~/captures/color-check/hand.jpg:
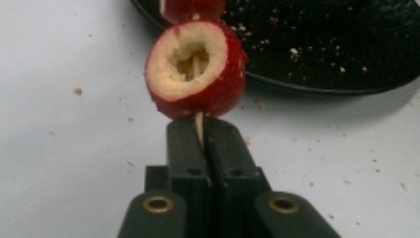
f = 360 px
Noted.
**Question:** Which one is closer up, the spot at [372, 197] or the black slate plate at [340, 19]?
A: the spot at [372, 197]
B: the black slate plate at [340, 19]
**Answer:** A

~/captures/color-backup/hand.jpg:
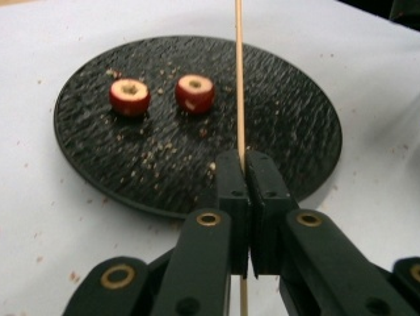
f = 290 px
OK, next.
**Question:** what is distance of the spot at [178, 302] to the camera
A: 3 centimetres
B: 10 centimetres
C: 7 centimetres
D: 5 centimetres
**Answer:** D

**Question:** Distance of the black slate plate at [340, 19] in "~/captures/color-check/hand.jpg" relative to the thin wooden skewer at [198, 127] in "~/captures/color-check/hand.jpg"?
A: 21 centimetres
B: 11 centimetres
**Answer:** A

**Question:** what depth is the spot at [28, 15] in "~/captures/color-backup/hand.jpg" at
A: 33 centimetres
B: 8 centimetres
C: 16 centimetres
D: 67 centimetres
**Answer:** A

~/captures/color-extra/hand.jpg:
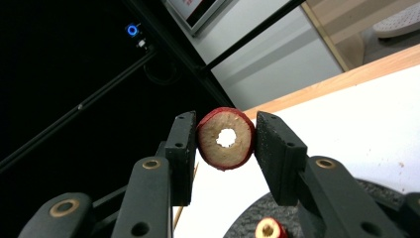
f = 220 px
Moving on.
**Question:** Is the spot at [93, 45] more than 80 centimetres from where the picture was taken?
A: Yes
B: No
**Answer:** A

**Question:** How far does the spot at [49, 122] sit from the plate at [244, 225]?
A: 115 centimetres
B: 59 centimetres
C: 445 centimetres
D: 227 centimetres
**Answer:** A

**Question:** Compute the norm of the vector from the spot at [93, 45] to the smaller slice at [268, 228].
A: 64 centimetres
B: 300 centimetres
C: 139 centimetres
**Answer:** C

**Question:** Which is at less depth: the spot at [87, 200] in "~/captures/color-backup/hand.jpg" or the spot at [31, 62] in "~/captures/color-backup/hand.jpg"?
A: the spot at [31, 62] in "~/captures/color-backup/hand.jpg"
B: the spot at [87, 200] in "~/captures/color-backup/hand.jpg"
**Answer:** B

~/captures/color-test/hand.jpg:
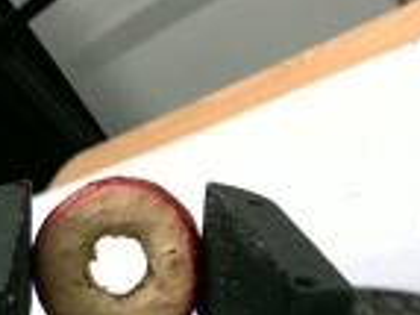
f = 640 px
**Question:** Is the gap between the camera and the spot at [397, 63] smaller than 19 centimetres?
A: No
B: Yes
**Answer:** A

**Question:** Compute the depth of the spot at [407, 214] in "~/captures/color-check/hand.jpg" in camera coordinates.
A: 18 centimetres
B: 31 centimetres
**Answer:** A

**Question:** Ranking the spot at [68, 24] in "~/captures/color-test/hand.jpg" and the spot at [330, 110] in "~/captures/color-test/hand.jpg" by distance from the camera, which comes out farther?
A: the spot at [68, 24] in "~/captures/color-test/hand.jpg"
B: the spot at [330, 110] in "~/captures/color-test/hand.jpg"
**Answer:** A

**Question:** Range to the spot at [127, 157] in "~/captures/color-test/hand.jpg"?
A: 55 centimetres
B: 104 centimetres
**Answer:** A

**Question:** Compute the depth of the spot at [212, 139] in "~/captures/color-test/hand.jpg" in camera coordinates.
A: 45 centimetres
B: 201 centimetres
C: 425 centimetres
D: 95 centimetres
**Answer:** A

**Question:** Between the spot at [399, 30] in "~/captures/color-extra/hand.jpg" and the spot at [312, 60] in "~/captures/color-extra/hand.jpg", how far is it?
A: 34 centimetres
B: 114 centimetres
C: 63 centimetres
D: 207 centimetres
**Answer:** C

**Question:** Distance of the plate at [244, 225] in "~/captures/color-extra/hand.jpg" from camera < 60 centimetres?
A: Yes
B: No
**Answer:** A

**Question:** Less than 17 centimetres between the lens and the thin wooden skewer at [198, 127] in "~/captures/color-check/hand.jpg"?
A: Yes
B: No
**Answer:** A

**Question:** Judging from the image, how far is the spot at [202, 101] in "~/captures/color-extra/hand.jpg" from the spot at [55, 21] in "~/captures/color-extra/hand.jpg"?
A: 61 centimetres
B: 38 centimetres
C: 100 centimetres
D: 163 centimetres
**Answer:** C

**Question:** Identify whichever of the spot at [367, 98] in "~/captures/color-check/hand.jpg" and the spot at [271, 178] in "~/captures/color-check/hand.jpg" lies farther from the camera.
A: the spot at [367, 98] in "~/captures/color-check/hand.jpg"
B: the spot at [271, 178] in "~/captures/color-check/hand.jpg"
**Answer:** A

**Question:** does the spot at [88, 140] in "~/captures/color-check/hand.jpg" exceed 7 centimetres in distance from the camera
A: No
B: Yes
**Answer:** B

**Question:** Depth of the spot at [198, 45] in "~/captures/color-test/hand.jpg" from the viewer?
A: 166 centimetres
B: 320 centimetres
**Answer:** A

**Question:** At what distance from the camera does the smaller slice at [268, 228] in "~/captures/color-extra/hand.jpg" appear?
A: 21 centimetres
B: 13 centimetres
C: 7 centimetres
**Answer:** A

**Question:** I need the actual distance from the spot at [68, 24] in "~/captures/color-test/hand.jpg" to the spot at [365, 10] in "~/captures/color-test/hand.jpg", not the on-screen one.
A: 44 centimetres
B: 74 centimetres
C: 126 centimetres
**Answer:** B

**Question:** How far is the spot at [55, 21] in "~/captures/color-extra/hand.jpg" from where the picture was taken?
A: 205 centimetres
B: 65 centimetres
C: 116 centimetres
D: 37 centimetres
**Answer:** C

